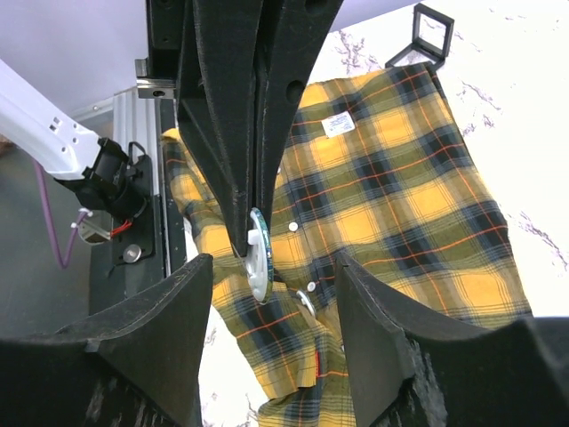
[request] Which one is farther, camera-wise: the spot at pixel (391, 305) or the spot at pixel (542, 136)?
[reply] spot at pixel (542, 136)
[request] Camera distance of the spot at pixel (271, 52)? Report lengths in cm.
[reply] 12
[request] How far off is the spot at pixel (508, 25) from whoever took this picture? Report lengths in cm.
[reply] 58
[request] Need depth of the spot at pixel (224, 352) from the camera. Report lengths in cm.
[reply] 45
